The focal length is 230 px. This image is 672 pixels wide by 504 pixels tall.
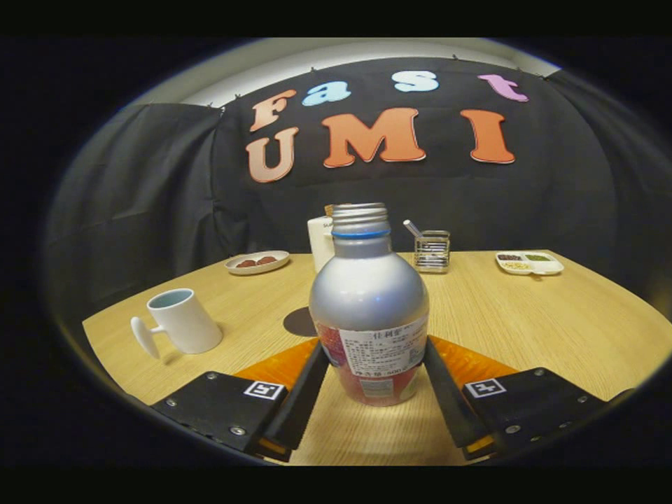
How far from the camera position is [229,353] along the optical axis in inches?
9.67

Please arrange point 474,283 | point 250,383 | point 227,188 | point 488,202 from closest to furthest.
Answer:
point 250,383, point 474,283, point 488,202, point 227,188

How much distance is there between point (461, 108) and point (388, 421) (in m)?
0.944

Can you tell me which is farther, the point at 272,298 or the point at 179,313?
the point at 272,298

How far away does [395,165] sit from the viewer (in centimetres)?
72.2

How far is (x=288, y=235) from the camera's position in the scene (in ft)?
3.159

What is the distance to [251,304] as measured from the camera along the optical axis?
40.8cm

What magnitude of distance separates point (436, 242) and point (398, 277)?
419mm

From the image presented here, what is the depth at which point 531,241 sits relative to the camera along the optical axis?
1.984 ft

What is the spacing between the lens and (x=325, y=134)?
77.5 centimetres

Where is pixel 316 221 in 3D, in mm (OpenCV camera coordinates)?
(-46, -78, 510)

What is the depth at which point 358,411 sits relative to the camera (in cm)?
14.2

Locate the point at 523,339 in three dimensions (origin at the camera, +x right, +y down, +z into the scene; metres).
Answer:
(0.225, 0.122, 0.189)

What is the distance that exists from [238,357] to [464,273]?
1.498 ft

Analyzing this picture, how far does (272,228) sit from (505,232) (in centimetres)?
93.5

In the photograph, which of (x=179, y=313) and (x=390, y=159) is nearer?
(x=179, y=313)

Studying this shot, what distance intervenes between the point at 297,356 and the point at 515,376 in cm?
11.5

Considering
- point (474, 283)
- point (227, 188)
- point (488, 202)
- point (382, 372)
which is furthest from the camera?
point (227, 188)

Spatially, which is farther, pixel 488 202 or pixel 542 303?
pixel 488 202

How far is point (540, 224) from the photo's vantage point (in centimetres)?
57.2

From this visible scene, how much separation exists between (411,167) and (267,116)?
0.715 meters

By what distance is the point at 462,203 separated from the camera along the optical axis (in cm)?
67.5

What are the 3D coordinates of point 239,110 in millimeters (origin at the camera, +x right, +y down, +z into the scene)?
(-521, -811, 865)
